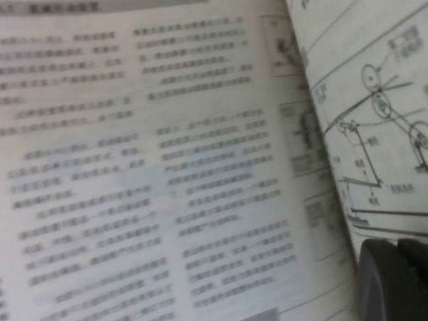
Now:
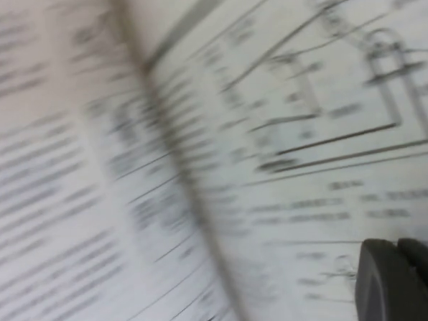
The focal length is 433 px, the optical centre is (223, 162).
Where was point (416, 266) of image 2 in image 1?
on the gripper
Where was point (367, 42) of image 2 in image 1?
moved
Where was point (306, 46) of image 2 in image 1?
moved
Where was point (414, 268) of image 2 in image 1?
on the gripper
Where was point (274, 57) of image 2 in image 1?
moved
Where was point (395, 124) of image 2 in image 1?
moved
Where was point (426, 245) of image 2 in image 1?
on the gripper
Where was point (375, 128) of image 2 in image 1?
moved
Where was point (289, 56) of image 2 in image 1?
moved
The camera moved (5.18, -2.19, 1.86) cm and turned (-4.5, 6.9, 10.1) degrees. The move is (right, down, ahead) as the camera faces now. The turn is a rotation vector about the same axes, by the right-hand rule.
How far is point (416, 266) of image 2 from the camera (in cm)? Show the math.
In image 1: it moves with the camera, so can't triangulate
Depth ≈ 9.6 cm
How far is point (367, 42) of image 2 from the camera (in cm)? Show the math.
In image 1: it moved, so can't triangulate
Depth ≈ 10.1 cm
